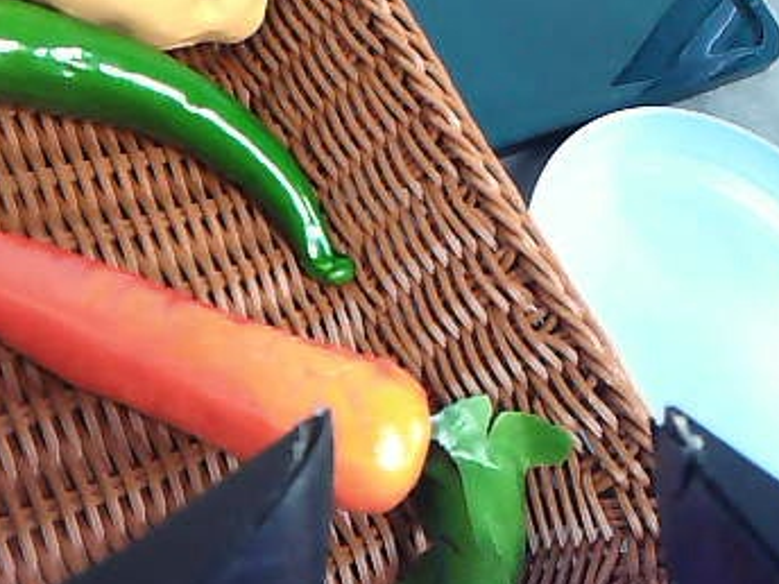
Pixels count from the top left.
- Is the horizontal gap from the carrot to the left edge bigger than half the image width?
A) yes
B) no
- B
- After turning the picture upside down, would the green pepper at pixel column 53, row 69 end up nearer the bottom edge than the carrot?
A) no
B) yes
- B
